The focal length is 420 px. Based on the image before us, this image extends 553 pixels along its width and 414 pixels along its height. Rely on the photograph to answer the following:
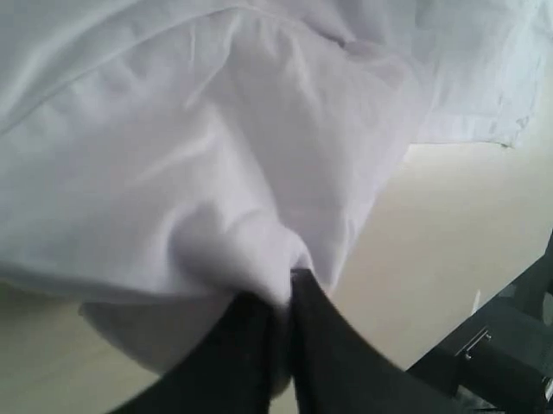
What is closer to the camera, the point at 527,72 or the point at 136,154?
the point at 136,154

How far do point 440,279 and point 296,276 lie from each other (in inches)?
16.84

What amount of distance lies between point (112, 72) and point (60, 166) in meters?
0.039

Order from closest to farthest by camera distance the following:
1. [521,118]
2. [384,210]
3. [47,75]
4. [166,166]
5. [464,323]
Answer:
1. [47,75]
2. [166,166]
3. [384,210]
4. [521,118]
5. [464,323]

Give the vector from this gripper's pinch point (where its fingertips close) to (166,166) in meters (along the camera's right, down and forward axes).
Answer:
(-0.044, -0.040, 0.048)

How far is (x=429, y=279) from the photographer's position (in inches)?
18.18

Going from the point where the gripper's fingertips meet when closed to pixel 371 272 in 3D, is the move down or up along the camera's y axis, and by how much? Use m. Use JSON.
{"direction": "down", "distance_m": 0.040}

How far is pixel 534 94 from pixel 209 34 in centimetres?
47.9

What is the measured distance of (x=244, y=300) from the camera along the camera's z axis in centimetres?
9.6

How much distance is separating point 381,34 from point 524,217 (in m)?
0.555

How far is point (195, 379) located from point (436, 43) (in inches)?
12.28

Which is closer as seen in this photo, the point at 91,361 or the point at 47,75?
the point at 47,75

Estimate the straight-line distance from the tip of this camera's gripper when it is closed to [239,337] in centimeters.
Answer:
3.9

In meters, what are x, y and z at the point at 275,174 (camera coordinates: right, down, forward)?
(0.000, -0.007, 0.226)

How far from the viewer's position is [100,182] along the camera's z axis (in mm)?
155

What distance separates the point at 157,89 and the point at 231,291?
0.096 meters

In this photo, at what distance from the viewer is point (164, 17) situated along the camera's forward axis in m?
0.166

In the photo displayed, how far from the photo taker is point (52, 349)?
172mm

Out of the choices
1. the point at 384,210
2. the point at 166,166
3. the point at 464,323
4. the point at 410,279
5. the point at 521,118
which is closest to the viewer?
the point at 166,166

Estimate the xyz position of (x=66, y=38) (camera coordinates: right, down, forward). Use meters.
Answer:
(-0.069, -0.050, 0.143)

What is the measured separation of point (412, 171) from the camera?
351 mm

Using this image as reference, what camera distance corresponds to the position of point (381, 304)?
0.392 meters

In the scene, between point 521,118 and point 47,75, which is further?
point 521,118

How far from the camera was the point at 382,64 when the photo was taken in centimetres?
27.2

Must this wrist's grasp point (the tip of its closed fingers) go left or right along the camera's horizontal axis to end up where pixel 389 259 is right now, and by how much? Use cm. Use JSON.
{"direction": "right", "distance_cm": 9.9}

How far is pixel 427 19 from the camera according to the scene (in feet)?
0.972

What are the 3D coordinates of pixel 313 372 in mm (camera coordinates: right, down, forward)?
(7, 32, 74)
